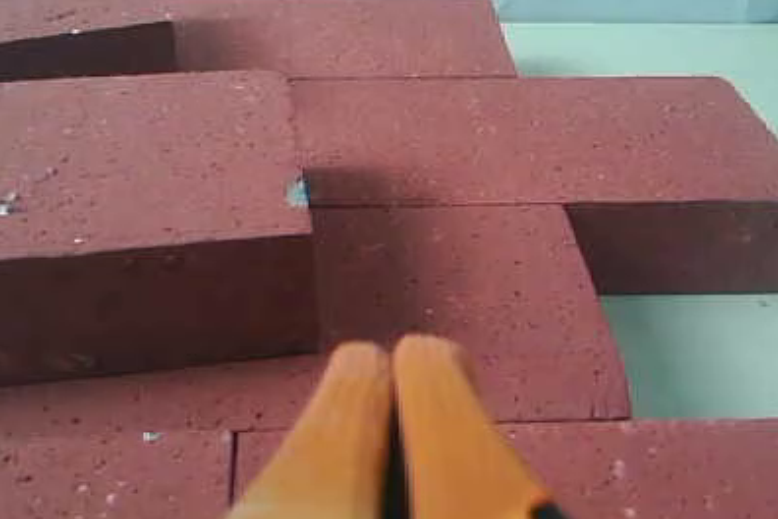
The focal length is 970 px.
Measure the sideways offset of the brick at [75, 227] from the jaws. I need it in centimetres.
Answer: 9.8 centimetres to the left
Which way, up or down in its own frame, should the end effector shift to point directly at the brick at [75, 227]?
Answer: down
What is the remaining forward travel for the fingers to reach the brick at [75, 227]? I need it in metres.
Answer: 0.172 metres
